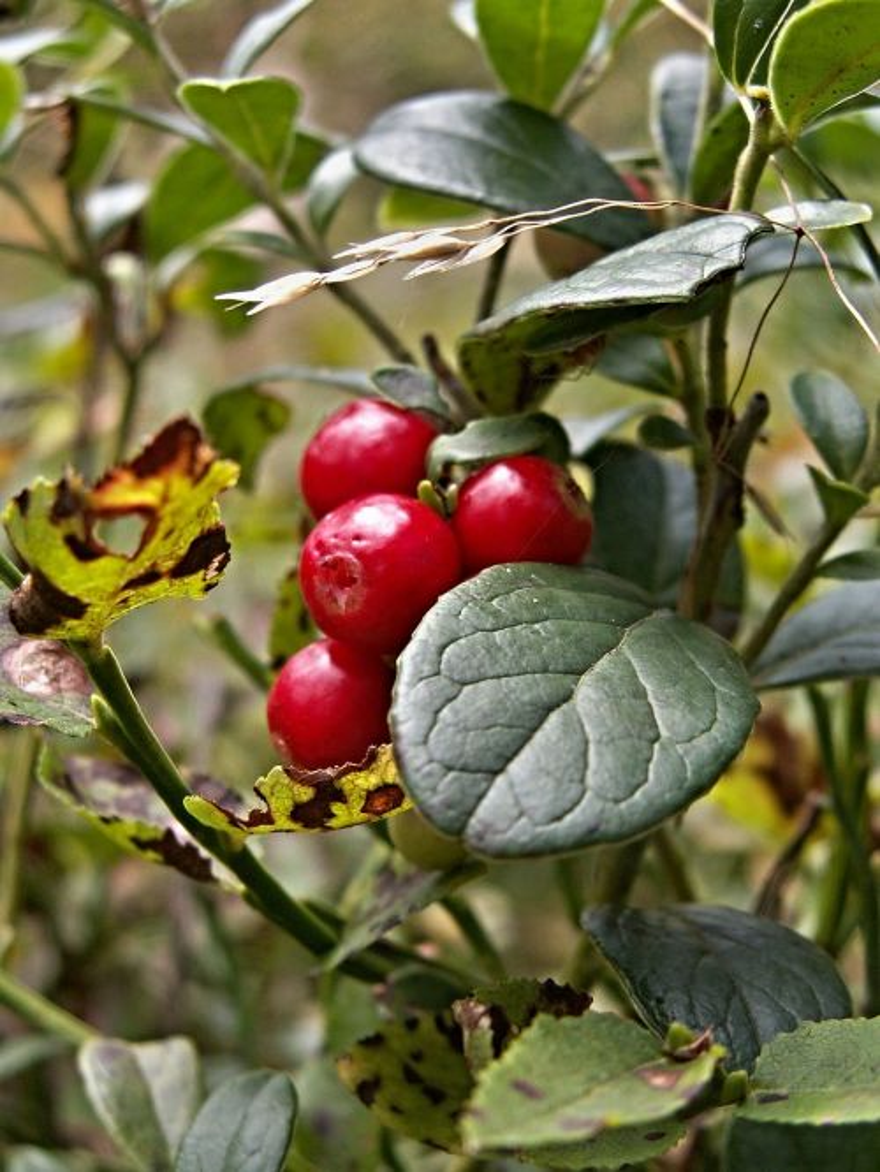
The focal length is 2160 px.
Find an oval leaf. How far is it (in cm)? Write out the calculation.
Position in the image: (560, 710)
Edge pixels: (391, 717), (754, 703)
Size in the image = sqrt((754 - 391)^2 + (717 - 703)^2) = 363 px
Physical size ≈ 1.6 cm
Depth = focal length * physical size / size in the image = 2160 * 1.6 / 363 = 9.5 cm
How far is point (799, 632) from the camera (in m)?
0.128
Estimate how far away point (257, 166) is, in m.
0.144
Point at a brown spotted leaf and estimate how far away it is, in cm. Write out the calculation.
Position in the image: (312, 799)
Edge pixels: (196, 817), (400, 785)
Size in the image = sqrt((400 - 196)^2 + (817 - 785)^2) = 206 px
Physical size ≈ 1.0 cm
Depth = focal length * physical size / size in the image = 2160 * 1.0 / 206 = 10.5 cm
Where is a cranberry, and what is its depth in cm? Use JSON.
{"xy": [377, 569], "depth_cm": 10.5}
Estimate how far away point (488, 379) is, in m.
0.120
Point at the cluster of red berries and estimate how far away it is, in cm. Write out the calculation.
Position in the image: (395, 565)
Edge pixels: (275, 741), (514, 456)
Size in the image = sqrt((514 - 275)^2 + (741 - 456)^2) = 372 px
Physical size ≈ 1.9 cm
Depth = focal length * physical size / size in the image = 2160 * 1.9 / 372 = 11.0 cm
